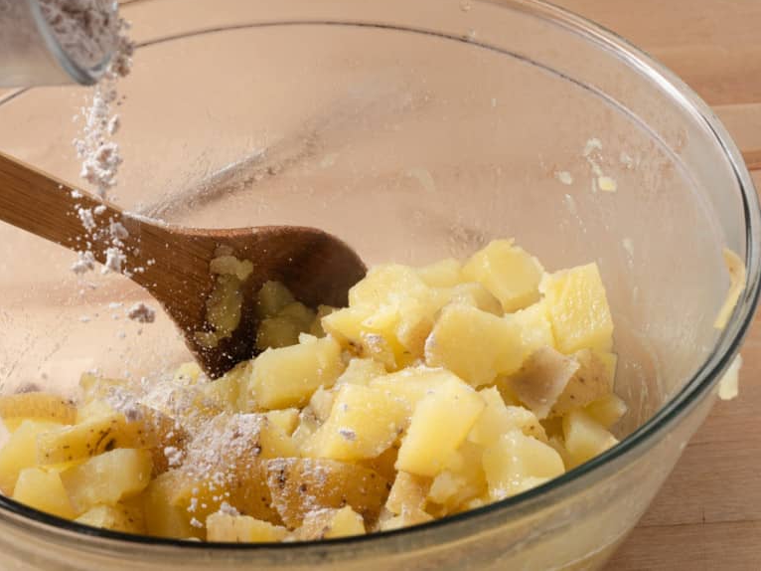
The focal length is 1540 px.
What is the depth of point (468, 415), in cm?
42.2
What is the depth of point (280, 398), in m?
0.480
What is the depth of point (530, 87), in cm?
50.3
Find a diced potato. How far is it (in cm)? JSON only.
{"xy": [323, 487], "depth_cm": 43.0}
